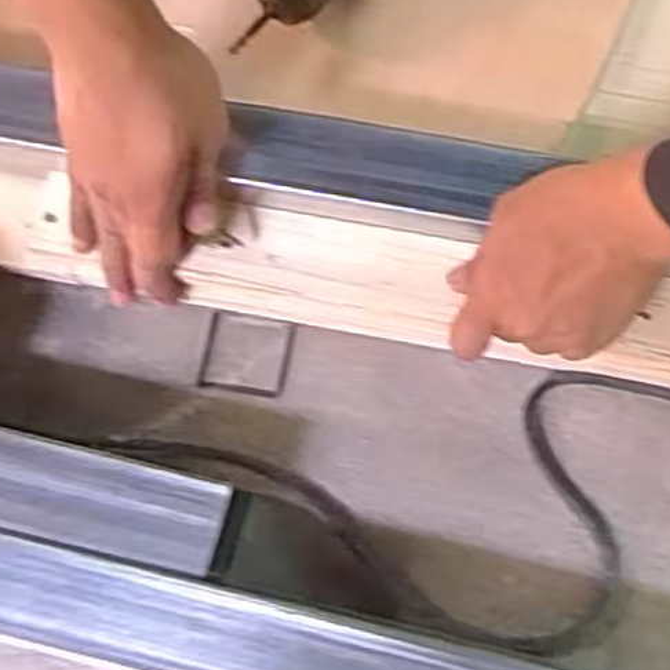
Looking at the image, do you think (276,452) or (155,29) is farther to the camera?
(276,452)

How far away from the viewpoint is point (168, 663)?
1.537 feet

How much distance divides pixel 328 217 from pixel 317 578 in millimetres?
208

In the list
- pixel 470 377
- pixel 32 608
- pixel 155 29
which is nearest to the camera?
pixel 155 29

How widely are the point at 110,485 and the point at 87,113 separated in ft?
0.639

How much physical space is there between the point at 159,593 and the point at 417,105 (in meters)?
0.322

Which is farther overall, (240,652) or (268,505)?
(268,505)

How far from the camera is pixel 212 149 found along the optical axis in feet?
1.566

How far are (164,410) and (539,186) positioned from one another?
0.259m

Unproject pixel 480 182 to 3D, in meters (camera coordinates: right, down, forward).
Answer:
(0.082, -0.085, 0.491)

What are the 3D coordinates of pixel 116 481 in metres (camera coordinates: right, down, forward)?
(-0.113, 0.078, 0.511)

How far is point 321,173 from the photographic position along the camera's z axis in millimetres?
512

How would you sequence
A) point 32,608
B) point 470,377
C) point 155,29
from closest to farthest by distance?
point 155,29 → point 32,608 → point 470,377

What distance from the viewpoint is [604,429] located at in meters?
0.514

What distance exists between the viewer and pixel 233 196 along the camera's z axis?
0.540 metres

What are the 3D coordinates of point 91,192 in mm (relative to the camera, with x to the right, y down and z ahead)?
(-125, -76, 500)

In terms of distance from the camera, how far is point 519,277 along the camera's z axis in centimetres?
43.3

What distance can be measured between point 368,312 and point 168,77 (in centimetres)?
17.0

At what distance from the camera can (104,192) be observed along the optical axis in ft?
1.612

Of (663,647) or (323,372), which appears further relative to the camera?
(323,372)

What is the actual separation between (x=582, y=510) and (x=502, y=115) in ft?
0.820

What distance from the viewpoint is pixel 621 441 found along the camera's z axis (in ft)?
1.680

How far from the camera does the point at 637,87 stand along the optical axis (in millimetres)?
544
